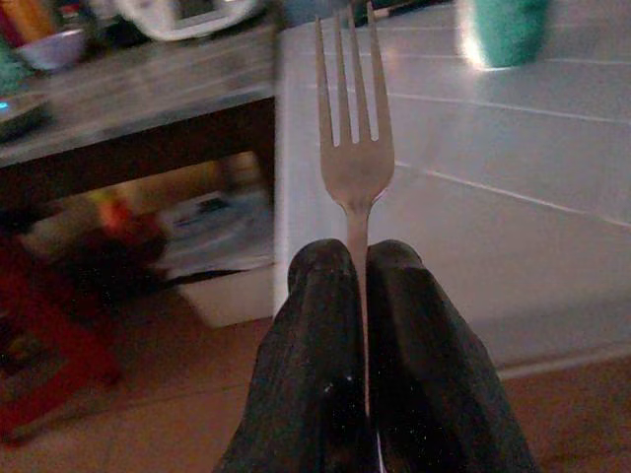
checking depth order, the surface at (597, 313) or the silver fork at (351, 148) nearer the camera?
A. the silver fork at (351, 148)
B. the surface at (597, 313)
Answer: A.
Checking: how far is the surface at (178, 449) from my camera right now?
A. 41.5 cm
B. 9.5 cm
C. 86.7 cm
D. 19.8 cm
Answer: C.
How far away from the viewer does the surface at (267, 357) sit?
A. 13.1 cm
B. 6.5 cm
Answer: B.
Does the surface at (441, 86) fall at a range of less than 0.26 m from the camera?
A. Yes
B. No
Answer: B.
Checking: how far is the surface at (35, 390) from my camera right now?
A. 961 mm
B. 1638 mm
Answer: A.
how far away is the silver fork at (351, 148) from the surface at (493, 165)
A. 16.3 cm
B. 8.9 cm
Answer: A.
